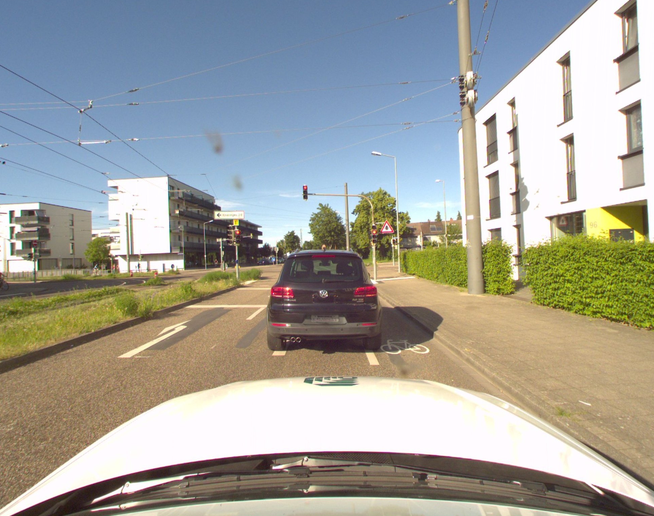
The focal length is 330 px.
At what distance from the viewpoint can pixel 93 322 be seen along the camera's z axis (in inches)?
272

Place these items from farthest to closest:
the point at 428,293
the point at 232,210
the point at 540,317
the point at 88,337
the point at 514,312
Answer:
the point at 232,210 → the point at 428,293 → the point at 514,312 → the point at 540,317 → the point at 88,337

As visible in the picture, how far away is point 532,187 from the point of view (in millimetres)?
13698

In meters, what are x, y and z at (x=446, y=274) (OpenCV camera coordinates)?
(5.21, 0.70, 14.25)

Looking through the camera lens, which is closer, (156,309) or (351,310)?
(351,310)

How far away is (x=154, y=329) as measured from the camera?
23.0 feet

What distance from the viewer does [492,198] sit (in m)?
17.2

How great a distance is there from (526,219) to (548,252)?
755cm

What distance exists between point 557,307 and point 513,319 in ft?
7.20

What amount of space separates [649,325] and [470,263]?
17.2 ft

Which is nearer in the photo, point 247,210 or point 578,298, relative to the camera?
point 578,298

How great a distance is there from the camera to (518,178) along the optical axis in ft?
49.4

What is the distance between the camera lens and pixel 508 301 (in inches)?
346

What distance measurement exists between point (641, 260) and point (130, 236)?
213 feet

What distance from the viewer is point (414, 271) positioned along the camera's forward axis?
20.0m

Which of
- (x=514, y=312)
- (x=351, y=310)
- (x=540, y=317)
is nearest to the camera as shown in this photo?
(x=351, y=310)

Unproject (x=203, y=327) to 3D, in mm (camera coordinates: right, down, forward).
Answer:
(-2672, 1472, 7083)

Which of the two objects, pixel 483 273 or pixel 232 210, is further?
pixel 232 210

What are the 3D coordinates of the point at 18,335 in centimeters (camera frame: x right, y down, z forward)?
(-624, 155, 664)

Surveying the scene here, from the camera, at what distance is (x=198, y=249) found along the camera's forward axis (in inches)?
2517

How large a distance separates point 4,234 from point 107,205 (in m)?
20.8

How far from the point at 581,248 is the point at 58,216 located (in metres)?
80.6

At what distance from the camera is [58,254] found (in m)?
62.7
